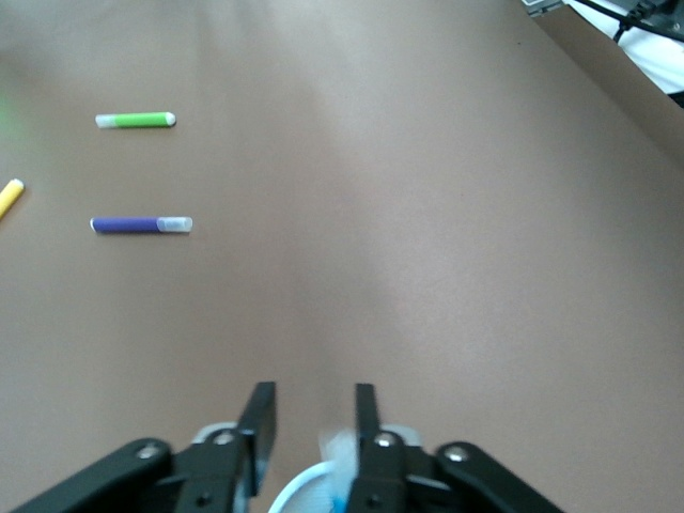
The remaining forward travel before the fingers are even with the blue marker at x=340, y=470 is 1 in.
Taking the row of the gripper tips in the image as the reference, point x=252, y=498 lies below it.
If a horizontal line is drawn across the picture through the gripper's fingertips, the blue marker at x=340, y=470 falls below it.
